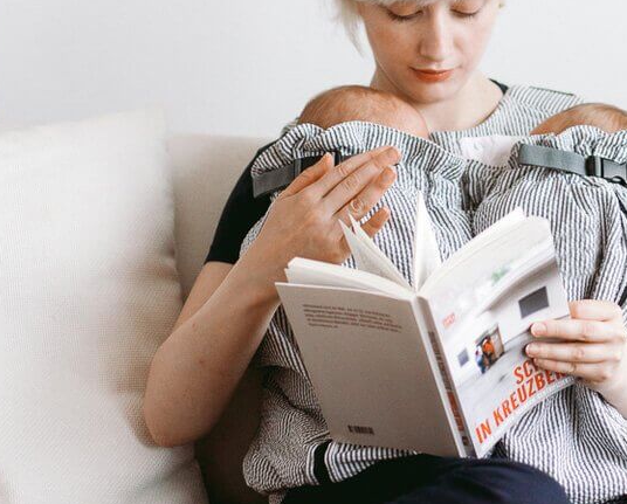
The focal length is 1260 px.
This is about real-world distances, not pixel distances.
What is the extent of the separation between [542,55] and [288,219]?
0.88m

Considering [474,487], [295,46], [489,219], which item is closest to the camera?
[474,487]

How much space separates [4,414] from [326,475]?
0.38 metres

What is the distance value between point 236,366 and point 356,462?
18 centimetres

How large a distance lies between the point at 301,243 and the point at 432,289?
251mm

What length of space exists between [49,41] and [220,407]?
2.57ft

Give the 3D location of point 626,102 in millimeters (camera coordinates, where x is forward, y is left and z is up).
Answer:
(2091, -524, 252)

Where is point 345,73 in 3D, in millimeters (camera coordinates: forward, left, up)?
(2041, -53, 287)

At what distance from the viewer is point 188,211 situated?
173 cm

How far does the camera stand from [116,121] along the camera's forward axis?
1.68 m

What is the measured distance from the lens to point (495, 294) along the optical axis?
118 cm

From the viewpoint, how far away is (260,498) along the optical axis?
5.34 ft

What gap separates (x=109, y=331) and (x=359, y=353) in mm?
427

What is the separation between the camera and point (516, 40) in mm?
2055

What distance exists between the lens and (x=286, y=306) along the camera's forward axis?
1.22 meters

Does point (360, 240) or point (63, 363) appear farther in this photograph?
point (63, 363)

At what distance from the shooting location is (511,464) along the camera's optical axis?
1.19 metres

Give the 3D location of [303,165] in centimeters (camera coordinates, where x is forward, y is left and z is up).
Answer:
(146, 1, 10)

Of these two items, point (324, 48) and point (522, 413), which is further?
point (324, 48)

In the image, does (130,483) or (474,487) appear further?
(130,483)

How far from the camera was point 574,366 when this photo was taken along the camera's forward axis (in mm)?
1277

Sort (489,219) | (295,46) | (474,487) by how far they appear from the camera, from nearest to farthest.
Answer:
(474,487)
(489,219)
(295,46)

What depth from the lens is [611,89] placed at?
2.08 m
